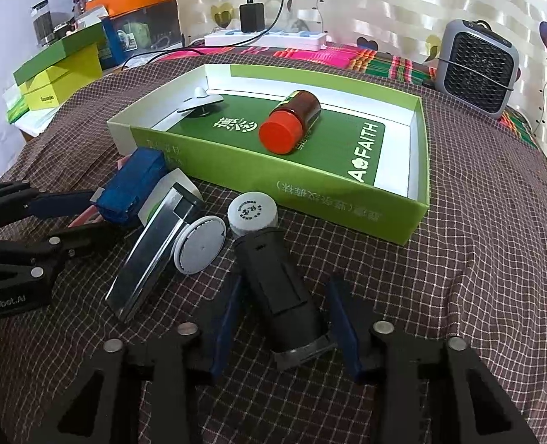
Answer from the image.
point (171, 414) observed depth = 4.5 cm
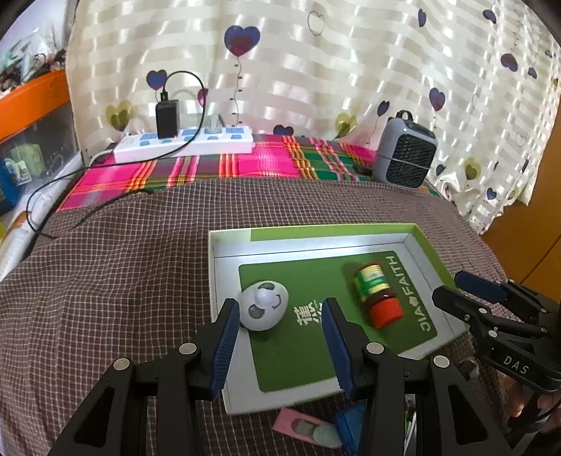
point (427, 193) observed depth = 42.0 cm
